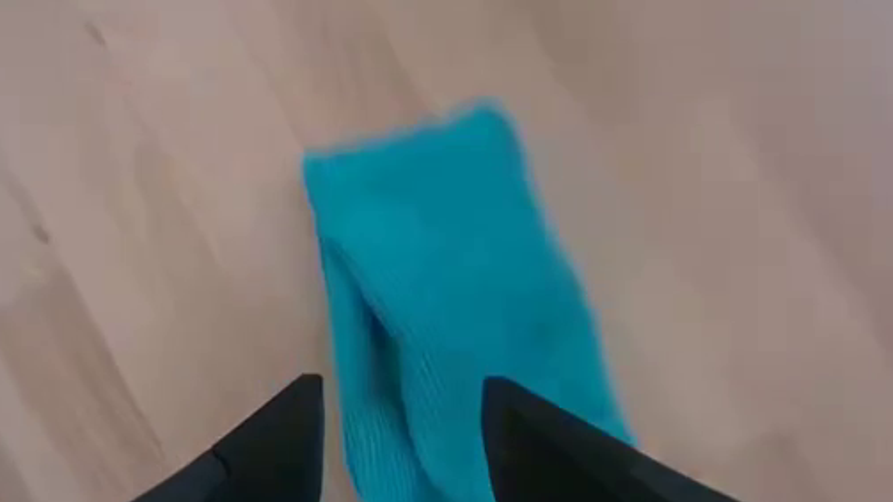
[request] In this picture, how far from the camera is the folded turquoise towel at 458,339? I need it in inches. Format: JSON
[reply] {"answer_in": 6.7}
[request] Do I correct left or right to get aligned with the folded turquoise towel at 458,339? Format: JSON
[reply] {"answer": "right"}
